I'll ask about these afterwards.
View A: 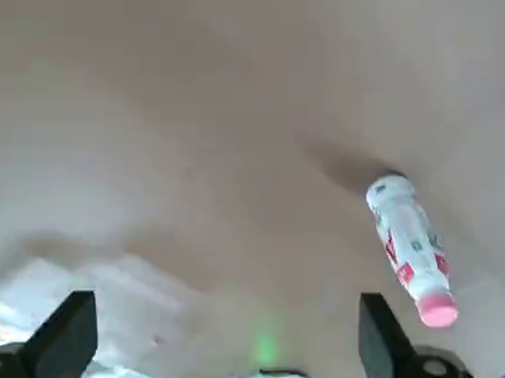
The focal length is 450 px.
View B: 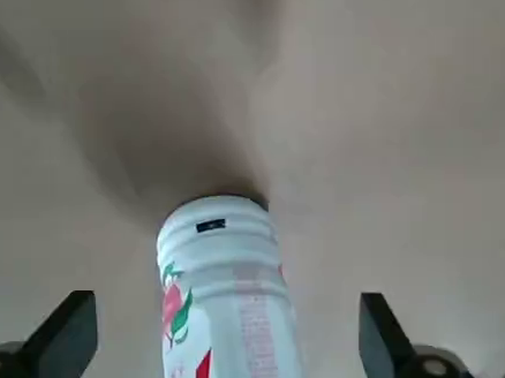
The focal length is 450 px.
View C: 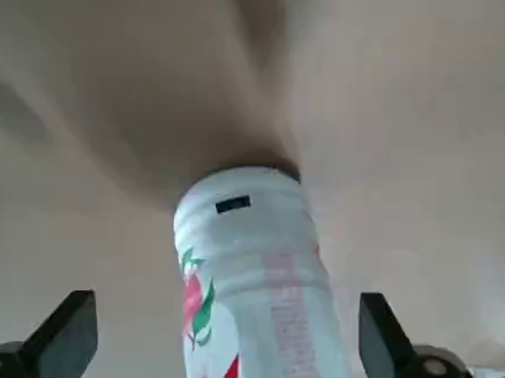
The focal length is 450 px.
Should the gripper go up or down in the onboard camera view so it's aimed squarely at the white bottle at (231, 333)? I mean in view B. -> Down
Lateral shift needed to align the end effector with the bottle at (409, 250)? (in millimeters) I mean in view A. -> 190 mm to the right
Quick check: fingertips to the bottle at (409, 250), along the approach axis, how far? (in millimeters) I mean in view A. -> 375 mm
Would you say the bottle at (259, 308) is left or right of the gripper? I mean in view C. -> Right
